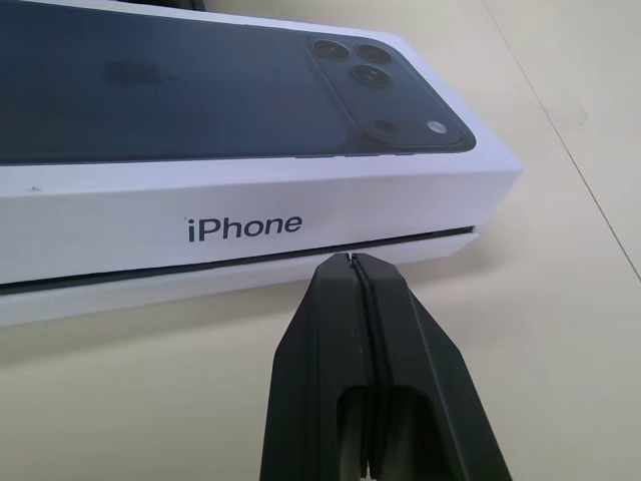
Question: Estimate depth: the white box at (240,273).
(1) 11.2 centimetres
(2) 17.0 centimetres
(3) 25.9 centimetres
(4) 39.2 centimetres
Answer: 1

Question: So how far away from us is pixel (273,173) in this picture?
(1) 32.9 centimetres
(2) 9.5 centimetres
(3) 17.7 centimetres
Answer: 2

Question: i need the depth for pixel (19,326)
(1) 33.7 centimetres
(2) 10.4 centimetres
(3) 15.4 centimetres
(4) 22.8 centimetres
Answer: 2

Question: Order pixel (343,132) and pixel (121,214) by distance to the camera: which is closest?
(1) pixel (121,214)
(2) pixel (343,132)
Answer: 1

